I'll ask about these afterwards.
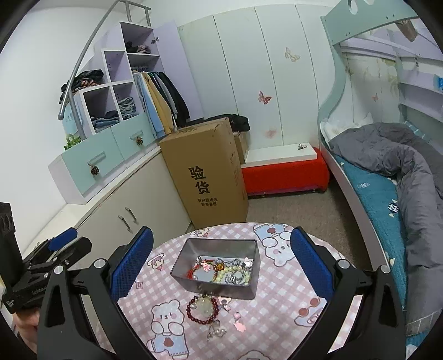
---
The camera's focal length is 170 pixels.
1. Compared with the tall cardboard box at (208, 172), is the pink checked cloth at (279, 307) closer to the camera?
yes
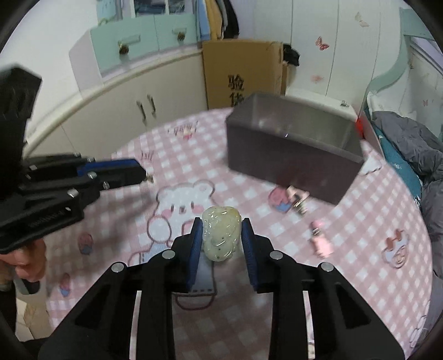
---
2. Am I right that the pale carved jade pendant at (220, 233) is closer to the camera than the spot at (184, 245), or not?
no
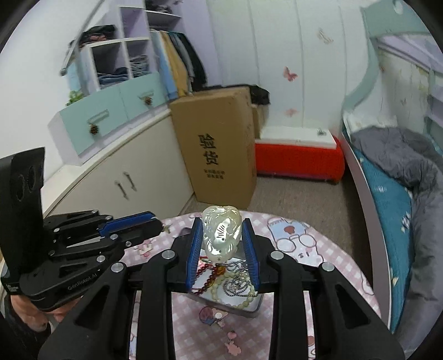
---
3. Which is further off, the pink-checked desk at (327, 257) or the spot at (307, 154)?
the spot at (307, 154)
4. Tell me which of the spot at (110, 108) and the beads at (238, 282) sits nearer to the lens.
the beads at (238, 282)
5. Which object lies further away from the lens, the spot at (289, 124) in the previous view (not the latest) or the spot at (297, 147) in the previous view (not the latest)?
the spot at (289, 124) in the previous view (not the latest)
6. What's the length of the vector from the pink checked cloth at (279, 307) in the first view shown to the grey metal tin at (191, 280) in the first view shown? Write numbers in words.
sixteen centimetres
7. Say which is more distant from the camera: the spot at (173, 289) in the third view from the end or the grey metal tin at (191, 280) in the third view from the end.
the spot at (173, 289) in the third view from the end
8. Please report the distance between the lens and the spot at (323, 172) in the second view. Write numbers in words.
fourteen centimetres
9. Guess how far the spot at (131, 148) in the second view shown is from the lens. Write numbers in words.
twenty-six centimetres
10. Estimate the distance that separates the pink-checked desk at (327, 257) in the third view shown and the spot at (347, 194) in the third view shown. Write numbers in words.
one hundred thirty centimetres
